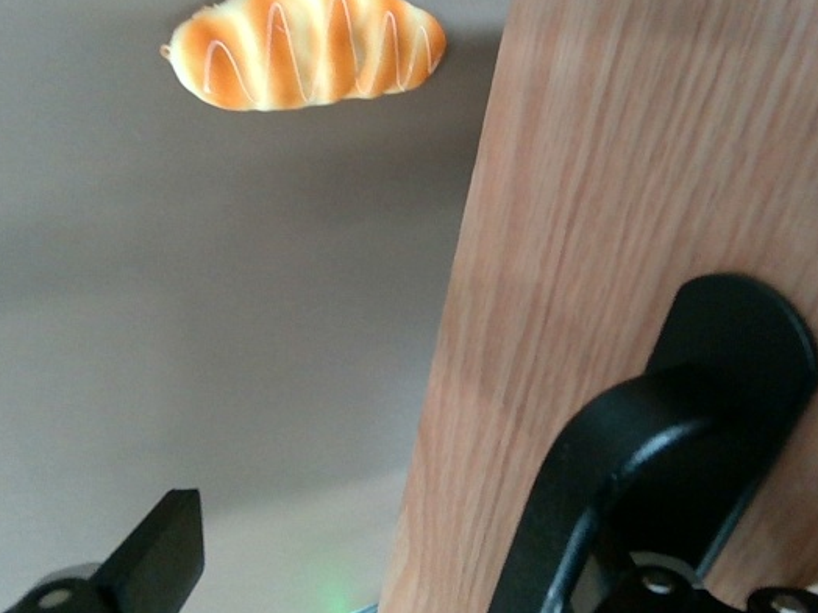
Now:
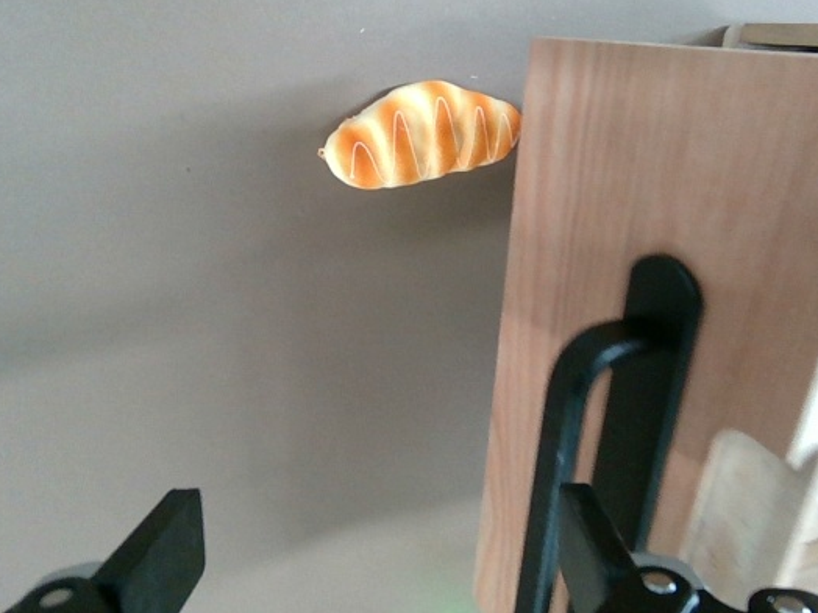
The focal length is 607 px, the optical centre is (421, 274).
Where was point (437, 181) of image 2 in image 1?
[332, 109]
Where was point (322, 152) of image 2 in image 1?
[166, 50]
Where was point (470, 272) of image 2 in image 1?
[367, 226]
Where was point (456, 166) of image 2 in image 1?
[355, 90]
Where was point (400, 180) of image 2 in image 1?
[275, 101]
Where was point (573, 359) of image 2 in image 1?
moved
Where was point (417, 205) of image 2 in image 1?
[302, 137]
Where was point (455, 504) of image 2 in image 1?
[335, 487]
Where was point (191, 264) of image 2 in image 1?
out of view
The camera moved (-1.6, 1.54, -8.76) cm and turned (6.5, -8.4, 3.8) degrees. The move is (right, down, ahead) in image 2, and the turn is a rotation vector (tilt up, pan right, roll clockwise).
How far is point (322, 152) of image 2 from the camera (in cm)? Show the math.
Match in image 1: (166, 50)
Lens distortion: small
With the camera's turn undone = (166, 50) rotated by (-6.5, 8.4, -3.8) degrees = (261, 147)
Disparity in x = 261 − 322 = -61 px
Pixels from centre = 261 − 421 = -160 px
Depth = (focal length × move right − pixels from centre × move ahead) / disparity = (607 × (-1.6) − (-160) × (-8.76)) / (-61) = (-971.2 − 1401.6) / (-61) = -2372.8 / (-61) = 38.9 cm
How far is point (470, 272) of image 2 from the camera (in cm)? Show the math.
Match in image 1: (367, 226)
Lens distortion: small
With the camera's turn undone = (367, 226) rotated by (-6.5, 8.4, -3.8) degrees = (455, 296)
Disparity in y = 296 − 272 = 24 px
Pixels from centre = 296 − 274 = 22 px
Depth = (focal length × move down − pixels from centre × move ahead) / disparity = (607 × 1.54 − 22 × (-8.76)) / 24 = (934.78 − (-192.72)) / 24 = 1127.5 / 24 = 47.0 cm
